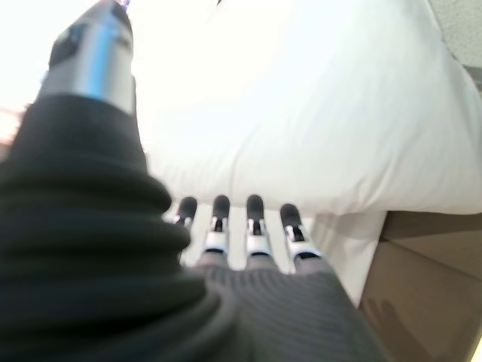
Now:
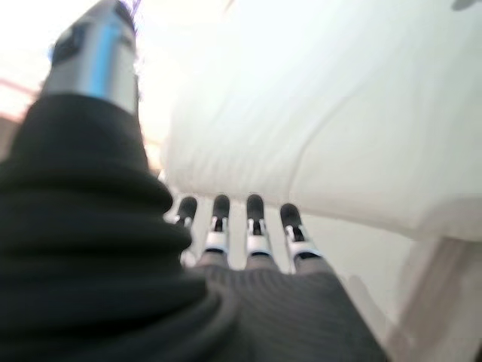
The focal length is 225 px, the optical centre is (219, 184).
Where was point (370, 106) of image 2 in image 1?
[274, 133]
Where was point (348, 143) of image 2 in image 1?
[263, 158]
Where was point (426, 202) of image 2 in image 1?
[301, 193]
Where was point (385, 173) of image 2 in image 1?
[281, 176]
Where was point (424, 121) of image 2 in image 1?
[299, 144]
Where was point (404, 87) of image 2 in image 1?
[290, 122]
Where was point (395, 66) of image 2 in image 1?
[286, 107]
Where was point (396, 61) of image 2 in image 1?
[287, 104]
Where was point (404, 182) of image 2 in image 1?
[290, 182]
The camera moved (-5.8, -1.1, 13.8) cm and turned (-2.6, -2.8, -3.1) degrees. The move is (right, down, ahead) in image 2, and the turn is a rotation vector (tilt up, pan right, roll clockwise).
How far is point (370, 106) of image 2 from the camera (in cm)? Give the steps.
Match in image 1: (274, 133)
Lens distortion: small
With the camera's turn undone = (274, 133) rotated by (2.6, 2.8, 3.1) degrees = (290, 125)
Disparity in x = 290 − 370 = -80 px
Pixels from centre = 290 − 219 = 71 px
Depth = (focal length × move right − pixels from centre × move ahead) / disparity = (225 × (-5.8) − 71 × 13.8) / (-80) = (-1305 − 979.8) / (-80) = -2284.8 / (-80) = 28.6 cm
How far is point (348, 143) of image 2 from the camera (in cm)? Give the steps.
Match in image 1: (263, 158)
Lens distortion: small
With the camera's turn undone = (263, 158) rotated by (2.6, 2.8, 3.1) degrees = (276, 150)
Disparity in x = 276 − 348 = -72 px
Pixels from centre = 276 − 219 = 57 px
Depth = (focal length × move right − pixels from centre × move ahead) / disparity = (225 × (-5.8) − 57 × 13.8) / (-72) = (-1305 − 786.6) / (-72) = -2091.6 / (-72) = 29.0 cm
